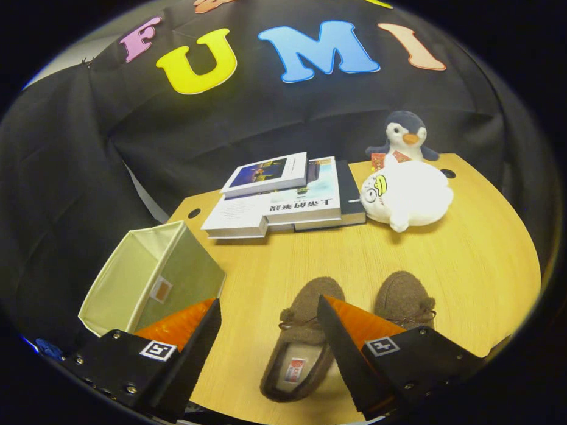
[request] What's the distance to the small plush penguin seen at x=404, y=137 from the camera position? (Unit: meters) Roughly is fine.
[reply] about 0.36 m
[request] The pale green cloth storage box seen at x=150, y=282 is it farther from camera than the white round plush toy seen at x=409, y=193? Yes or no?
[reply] no
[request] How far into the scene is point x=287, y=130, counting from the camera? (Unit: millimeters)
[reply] about 672 mm
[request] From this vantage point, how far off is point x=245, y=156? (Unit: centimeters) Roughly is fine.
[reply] about 76 cm
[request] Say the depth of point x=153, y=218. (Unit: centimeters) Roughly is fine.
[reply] about 99 cm
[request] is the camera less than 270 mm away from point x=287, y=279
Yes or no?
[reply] no
